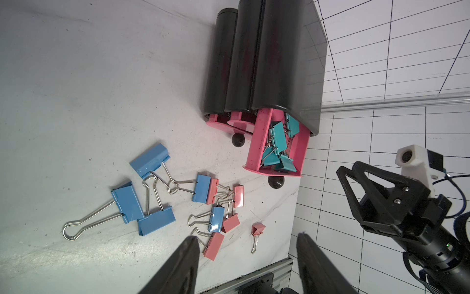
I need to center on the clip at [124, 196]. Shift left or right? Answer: Left.
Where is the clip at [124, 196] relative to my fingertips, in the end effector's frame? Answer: Left: 16.3 centimetres, down: 7.3 centimetres and forward: 11.4 centimetres.
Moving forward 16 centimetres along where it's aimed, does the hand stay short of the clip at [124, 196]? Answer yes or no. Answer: No.
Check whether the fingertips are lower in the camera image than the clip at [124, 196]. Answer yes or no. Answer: Yes.
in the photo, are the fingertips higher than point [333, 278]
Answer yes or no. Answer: Yes.
